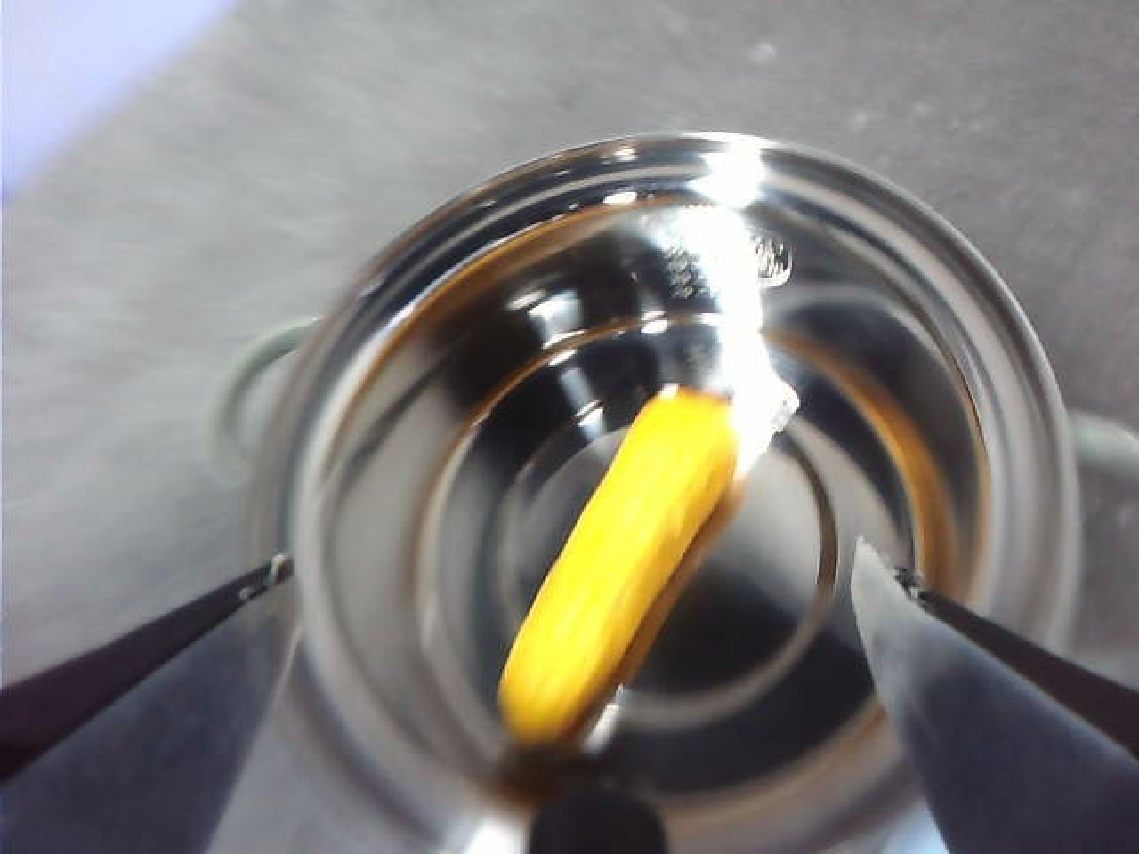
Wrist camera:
To slide the steamer toward the yellow corn, which way do I push it, left or right, from the camera's view?
=> right
If someone at the camera is told to take the leftmost of the two, which do they pick, the steamer or the yellow corn?
=> the steamer
